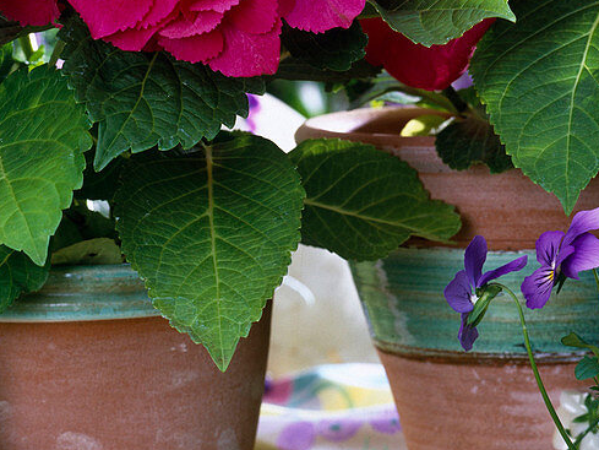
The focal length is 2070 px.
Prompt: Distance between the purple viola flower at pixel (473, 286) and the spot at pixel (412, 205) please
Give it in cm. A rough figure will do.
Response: 7 centimetres

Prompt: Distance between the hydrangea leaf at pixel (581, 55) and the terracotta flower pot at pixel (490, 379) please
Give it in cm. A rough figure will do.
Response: 16 centimetres

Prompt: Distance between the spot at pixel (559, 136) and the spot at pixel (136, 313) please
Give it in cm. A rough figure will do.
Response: 19 centimetres

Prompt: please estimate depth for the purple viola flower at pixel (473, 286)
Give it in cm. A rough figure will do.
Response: 83 centimetres

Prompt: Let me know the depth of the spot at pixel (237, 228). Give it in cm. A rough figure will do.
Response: 82 centimetres

